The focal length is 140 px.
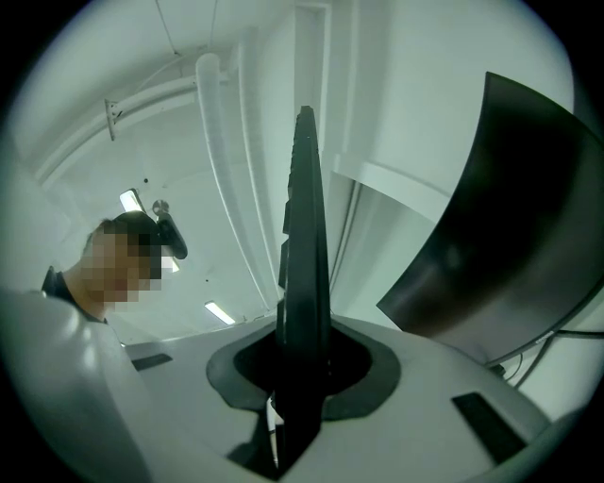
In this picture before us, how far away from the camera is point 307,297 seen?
0.08 meters

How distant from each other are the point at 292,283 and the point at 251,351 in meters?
0.04

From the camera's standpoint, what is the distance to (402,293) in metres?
0.34

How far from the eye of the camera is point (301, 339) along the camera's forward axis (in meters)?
0.07

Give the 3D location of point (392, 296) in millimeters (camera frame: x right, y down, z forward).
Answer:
(264, 166, 370)

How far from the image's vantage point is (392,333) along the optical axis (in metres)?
0.06

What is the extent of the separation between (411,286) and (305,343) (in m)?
0.37

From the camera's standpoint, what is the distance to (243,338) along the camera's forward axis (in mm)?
63

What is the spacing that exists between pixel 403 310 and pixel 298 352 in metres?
0.43

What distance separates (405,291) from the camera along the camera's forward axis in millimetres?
326

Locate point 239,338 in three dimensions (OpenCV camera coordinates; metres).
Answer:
(-0.034, 0.051, 0.063)

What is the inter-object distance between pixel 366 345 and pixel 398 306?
41.6cm

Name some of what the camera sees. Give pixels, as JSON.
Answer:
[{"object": "thin dark blade", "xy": [305, 246]}]

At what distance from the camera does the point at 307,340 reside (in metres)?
0.07

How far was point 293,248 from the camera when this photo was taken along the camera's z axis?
0.09 metres
